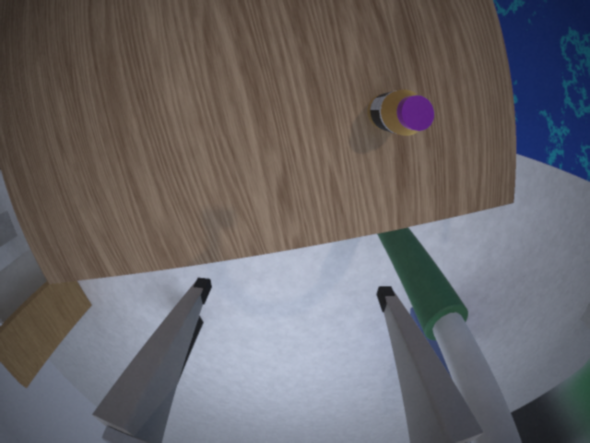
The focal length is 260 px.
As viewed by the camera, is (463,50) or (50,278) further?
(50,278)

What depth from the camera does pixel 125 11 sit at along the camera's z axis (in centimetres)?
21.6

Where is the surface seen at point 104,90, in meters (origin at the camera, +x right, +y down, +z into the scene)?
(-0.271, -0.186, 0.264)

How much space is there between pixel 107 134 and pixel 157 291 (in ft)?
4.30

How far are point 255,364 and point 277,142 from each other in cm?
168.1

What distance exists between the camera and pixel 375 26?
22.8 cm

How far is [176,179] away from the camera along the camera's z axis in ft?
1.03

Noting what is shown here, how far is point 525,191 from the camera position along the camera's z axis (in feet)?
3.25

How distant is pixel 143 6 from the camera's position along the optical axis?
21.6cm

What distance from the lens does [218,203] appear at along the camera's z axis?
0.33 metres

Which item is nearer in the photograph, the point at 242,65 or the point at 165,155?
the point at 242,65

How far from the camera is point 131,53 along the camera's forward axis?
244mm

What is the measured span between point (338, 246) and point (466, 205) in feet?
2.85

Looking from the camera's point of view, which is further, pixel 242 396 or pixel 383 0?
pixel 242 396

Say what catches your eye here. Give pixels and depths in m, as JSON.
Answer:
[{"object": "bottle", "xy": [400, 112], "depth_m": 0.185}]

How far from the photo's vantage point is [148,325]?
1495mm

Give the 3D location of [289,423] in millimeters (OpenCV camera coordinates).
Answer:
(-59, 1980, 2000)

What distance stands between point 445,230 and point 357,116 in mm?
1074
